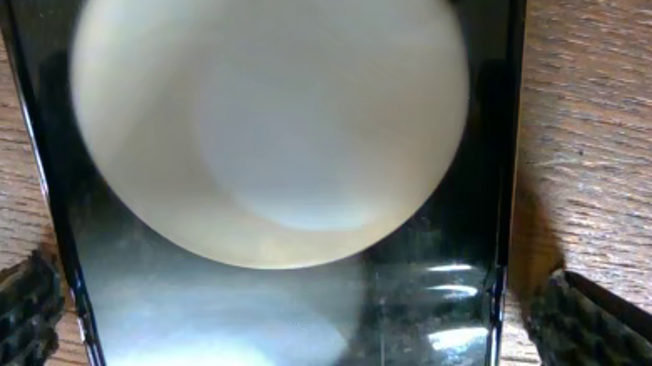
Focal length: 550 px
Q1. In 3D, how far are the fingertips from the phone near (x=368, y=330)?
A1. Around 1.4 centimetres, I'd say.

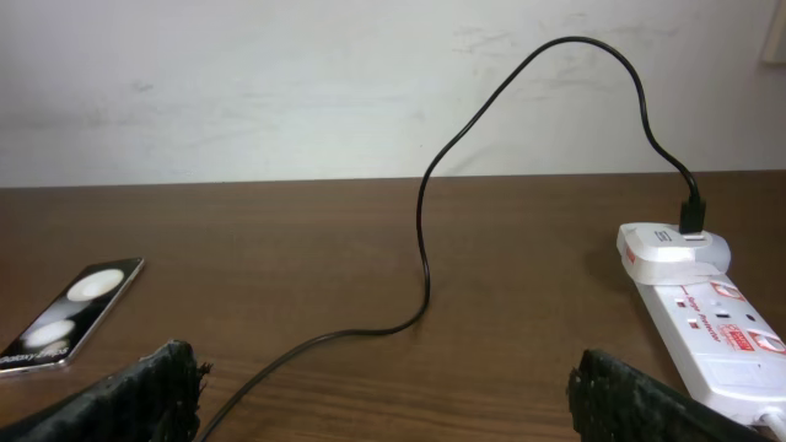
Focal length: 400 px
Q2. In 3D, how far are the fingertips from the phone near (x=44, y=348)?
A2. Around 42.8 centimetres, I'd say.

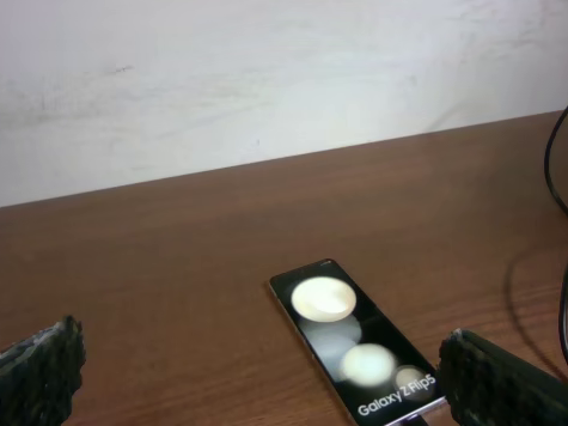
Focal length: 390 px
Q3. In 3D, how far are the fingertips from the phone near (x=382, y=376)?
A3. Around 21.1 centimetres, I'd say.

